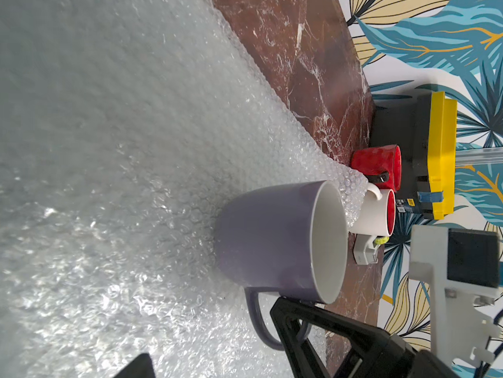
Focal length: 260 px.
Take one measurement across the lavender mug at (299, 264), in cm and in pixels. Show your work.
Actual size ~ 10.5 cm
Endpoints: (227, 276), (346, 257)
Apparent size = sqrt((346 - 227)**2 + (276 - 257)**2) = 121 px
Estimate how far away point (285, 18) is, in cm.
32.4
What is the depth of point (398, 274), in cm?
84.3
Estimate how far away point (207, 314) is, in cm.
21.4
